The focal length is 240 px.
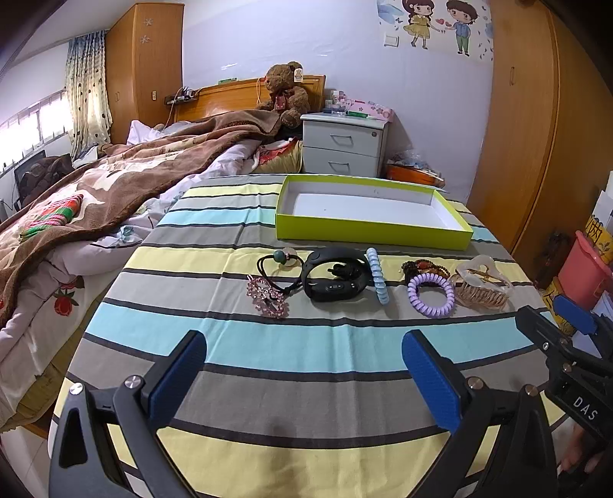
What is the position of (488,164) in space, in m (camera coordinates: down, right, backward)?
(-0.542, 1.014, -0.902)

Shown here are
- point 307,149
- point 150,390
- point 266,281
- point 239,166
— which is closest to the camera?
point 150,390

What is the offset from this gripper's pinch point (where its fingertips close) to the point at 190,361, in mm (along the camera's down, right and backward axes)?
(9, -50, 40)

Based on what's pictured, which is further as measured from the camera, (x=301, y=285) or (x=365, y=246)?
(x=365, y=246)

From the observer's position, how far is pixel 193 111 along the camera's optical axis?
5.285ft

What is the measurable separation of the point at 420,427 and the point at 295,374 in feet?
0.339

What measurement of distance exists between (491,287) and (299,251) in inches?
8.81

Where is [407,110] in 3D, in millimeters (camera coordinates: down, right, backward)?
(-947, 647, -1124)

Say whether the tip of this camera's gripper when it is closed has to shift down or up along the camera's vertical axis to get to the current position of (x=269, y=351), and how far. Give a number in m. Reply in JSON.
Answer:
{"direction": "down", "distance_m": 0.035}

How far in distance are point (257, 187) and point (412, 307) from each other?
34.4cm

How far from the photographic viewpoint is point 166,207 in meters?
0.529

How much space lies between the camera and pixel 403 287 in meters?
0.234

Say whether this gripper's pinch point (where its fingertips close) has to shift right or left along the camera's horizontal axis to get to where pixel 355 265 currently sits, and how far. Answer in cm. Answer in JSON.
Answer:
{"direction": "right", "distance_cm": 4.5}

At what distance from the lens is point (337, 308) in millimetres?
212

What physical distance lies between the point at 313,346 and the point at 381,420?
81 mm

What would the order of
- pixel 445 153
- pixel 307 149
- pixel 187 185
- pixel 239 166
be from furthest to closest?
pixel 445 153 → pixel 307 149 → pixel 239 166 → pixel 187 185

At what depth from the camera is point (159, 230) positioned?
0.309 m

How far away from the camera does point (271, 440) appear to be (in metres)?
0.121

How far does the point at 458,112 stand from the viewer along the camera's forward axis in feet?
3.217

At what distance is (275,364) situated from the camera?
168 mm

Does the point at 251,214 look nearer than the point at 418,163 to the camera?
Yes

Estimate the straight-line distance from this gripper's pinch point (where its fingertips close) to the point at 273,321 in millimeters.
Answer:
75

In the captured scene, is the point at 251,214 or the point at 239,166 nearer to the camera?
the point at 251,214

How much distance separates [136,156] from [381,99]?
1.554m

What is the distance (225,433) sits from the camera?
122 mm

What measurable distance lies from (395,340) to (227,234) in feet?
0.781

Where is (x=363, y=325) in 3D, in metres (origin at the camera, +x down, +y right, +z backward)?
(0.055, 0.053, -0.198)
